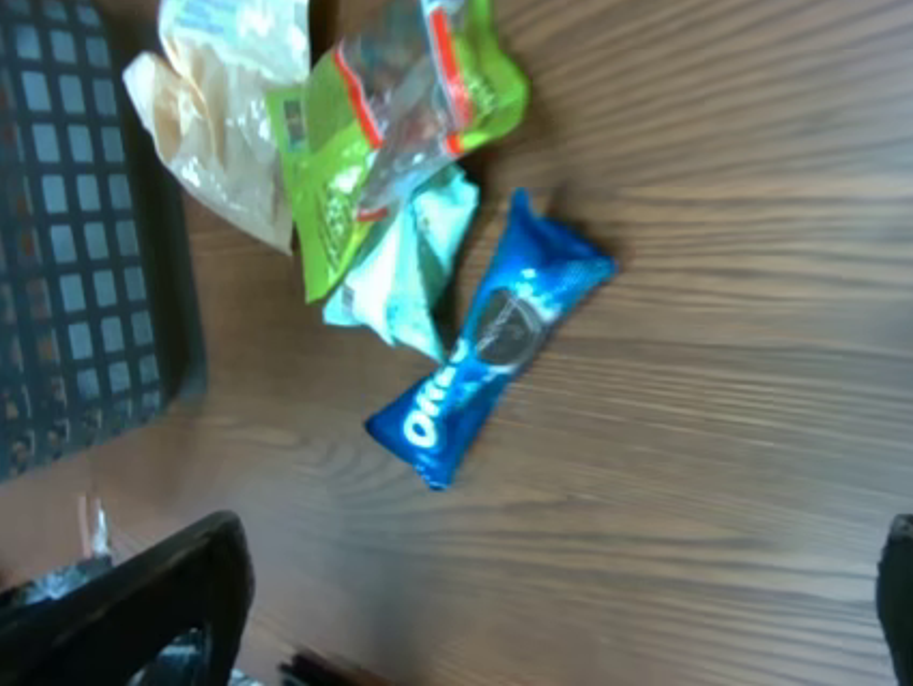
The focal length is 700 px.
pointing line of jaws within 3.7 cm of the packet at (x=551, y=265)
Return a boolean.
false
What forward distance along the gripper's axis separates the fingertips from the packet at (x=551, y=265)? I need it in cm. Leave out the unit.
23.0
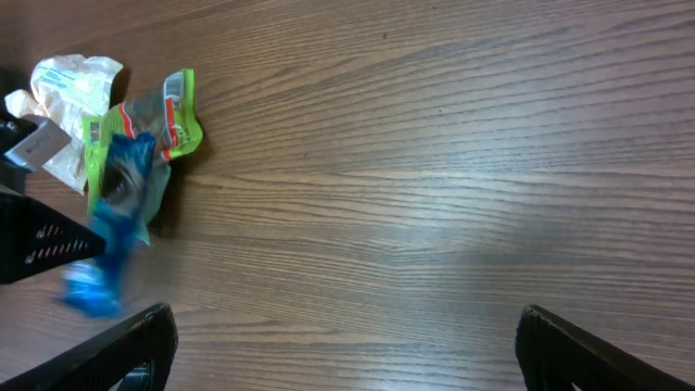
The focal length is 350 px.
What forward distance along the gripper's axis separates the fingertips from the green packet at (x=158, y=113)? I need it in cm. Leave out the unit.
34.9
